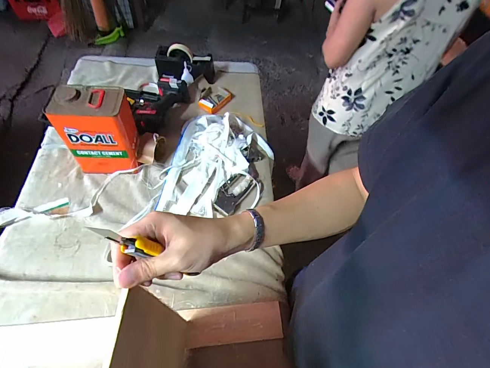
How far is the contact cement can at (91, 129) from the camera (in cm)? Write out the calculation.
Edge pixels: (47, 118), (134, 118)
True size ≈ 23.5 cm
Size in the image = 134 - 47 = 87 px
Focal length ≈ 280 px
Depth = focal length * true size / size in the image = 280 * 23.5 / 87 = 75.6 cm
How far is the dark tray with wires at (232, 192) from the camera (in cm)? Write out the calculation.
Edge pixels: (246, 176), (217, 211)
True size ≈ 13.0 cm
Size in the image = sqrt((246 - 217)^2 + (211 - 176)^2) = 45 px
Depth = focal length * true size / size in the image = 280 * 13.0 / 45 = 80.9 cm
